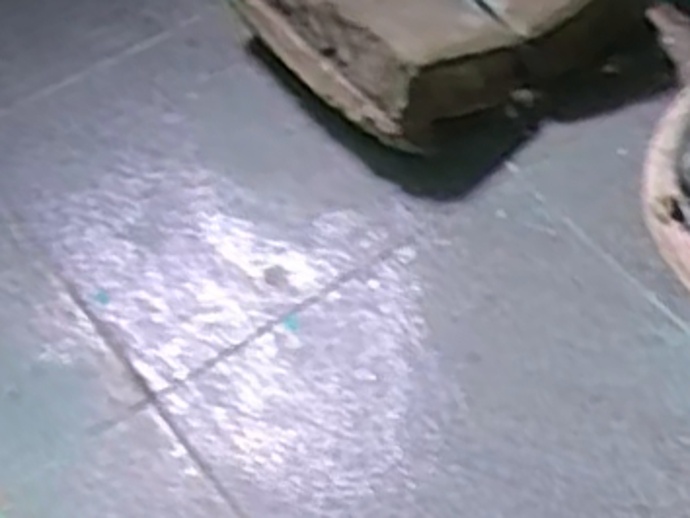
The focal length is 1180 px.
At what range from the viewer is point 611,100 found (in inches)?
35.86

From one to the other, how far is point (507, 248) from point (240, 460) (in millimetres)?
232

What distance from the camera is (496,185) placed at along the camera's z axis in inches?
33.95

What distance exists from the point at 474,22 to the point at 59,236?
0.335 m

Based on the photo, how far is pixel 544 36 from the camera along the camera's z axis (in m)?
0.859

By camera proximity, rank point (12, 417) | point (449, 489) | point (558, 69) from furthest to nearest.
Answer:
point (558, 69), point (12, 417), point (449, 489)

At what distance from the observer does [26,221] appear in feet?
2.917

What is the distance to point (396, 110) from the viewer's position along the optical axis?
0.834 metres

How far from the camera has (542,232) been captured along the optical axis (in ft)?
2.669

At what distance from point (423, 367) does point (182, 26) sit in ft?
1.276

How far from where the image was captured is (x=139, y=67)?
97.0cm

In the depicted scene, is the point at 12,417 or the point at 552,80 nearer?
the point at 12,417

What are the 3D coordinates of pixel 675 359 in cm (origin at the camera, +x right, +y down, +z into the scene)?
(21.3, 6.4, 74.1)

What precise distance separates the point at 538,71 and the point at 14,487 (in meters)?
0.463

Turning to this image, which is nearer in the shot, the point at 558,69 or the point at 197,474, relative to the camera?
the point at 197,474

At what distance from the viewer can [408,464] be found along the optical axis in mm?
725

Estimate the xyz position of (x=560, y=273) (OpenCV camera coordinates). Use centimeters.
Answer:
(14.6, 0.9, 79.3)

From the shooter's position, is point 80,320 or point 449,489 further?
point 80,320

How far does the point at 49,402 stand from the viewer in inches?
31.16

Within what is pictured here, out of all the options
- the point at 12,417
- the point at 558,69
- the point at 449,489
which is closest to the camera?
the point at 449,489

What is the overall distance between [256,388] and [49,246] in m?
0.202

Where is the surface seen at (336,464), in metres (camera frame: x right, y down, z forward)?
(-0.005, 0.128, 0.735)

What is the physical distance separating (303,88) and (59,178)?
192mm
